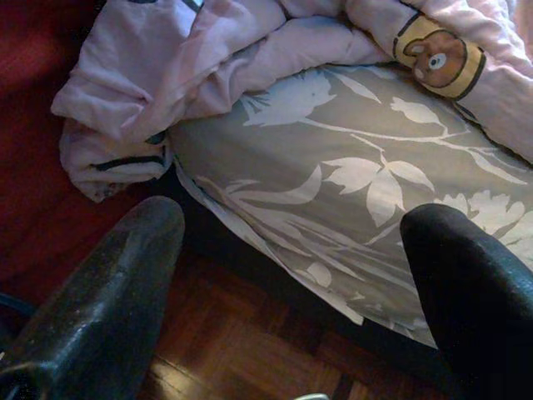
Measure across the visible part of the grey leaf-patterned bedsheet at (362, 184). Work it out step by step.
Physical span ≈ 25.4 cm
Endpoints: (293, 275), (431, 95)
Apparent span = sqrt((431 - 293)^2 + (275 - 95)^2) = 227 px
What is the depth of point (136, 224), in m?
0.079
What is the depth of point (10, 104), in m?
0.310
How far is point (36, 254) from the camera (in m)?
0.423
